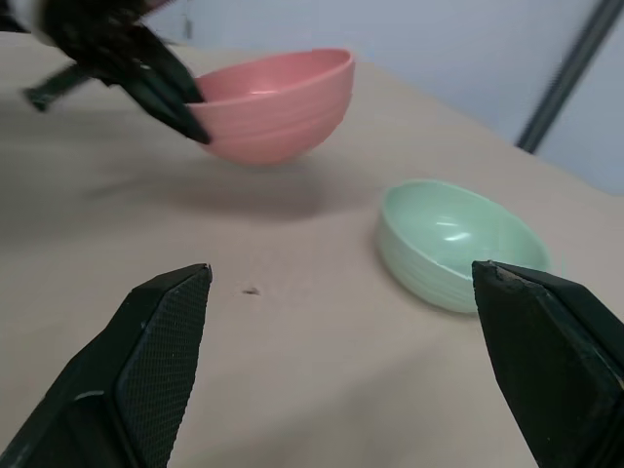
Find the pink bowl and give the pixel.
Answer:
(273, 93)

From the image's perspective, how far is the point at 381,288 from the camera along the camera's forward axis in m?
0.290

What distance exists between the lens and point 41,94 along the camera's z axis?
273 mm

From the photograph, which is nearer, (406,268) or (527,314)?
(527,314)

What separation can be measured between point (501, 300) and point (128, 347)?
0.247ft

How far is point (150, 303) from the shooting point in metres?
0.072

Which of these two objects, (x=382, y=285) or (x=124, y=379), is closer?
(x=124, y=379)

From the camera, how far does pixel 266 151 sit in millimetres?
284

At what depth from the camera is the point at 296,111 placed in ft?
0.863

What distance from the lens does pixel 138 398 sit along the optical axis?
6.1 cm

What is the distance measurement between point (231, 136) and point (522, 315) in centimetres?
23.4

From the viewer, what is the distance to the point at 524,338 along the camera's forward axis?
0.246 ft

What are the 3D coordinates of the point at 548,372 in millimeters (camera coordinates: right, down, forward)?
(43, 25, 67)

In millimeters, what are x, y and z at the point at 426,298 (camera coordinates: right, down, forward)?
(85, 46, 272)

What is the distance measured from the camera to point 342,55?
0.319 metres

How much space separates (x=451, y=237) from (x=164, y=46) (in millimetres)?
275

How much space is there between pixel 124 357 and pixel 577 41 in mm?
1042

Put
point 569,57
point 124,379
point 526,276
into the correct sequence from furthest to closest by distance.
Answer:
point 569,57 > point 526,276 > point 124,379
